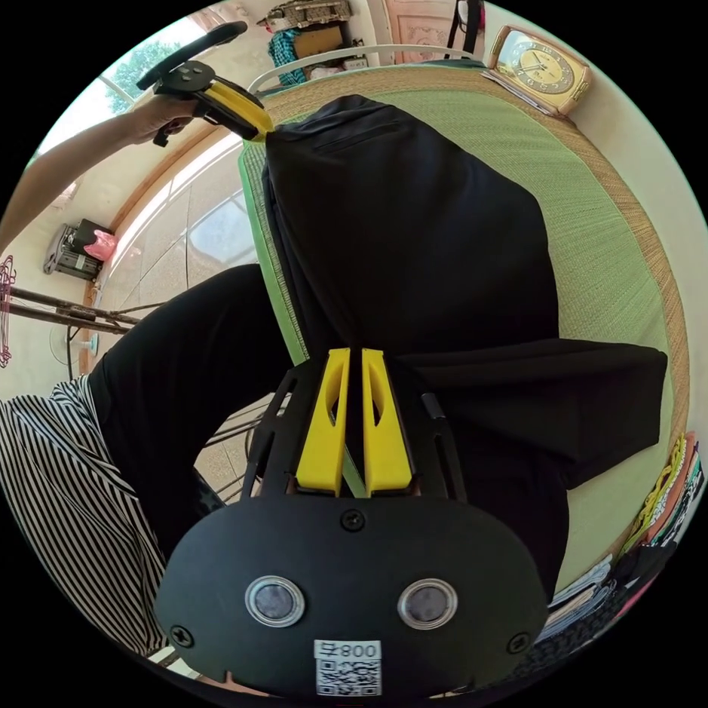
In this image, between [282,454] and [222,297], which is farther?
[222,297]

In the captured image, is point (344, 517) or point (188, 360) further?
point (188, 360)

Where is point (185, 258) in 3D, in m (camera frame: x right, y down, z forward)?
(-1.054, -0.604, 0.996)

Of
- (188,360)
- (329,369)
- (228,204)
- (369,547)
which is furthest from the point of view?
(228,204)

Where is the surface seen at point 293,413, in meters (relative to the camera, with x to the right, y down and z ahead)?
(-0.024, 0.023, 0.079)

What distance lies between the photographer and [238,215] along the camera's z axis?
0.965 meters

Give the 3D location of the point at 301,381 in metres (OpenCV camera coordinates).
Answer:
(-0.024, 0.012, 0.094)

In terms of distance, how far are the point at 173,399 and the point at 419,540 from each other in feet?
0.731

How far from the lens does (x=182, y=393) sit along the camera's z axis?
16.2cm

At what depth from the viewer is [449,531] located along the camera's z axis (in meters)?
0.039

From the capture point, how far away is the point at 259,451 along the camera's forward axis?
6.6 cm

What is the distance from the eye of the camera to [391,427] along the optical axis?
0.248 feet

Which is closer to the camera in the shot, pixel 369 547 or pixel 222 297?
pixel 369 547

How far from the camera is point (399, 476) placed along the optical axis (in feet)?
0.197

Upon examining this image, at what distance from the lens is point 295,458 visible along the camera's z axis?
64 millimetres

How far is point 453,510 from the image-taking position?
4.4 centimetres

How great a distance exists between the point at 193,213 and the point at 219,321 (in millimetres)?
1614

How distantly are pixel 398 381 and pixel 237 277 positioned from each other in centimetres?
19.4

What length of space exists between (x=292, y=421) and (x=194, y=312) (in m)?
0.174

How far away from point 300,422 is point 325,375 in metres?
0.028

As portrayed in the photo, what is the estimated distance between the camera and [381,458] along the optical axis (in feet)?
0.215

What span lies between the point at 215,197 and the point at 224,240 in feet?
1.512

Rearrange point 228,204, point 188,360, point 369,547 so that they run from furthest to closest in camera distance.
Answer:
point 228,204 → point 188,360 → point 369,547
